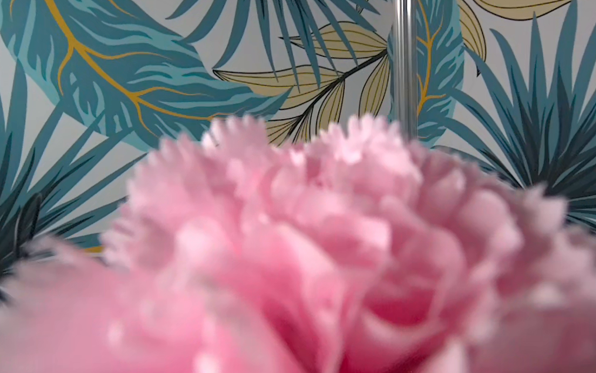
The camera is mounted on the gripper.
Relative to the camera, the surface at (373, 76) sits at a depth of 32 inches.
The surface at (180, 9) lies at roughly 25 inches from the camera.
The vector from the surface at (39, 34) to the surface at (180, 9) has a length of 8 inches.
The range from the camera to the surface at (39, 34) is 23 inches.
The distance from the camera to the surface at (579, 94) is 21 inches.
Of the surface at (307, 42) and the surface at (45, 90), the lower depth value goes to the surface at (45, 90).
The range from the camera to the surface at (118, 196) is 26 inches.
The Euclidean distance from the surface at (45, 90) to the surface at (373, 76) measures 22 inches.
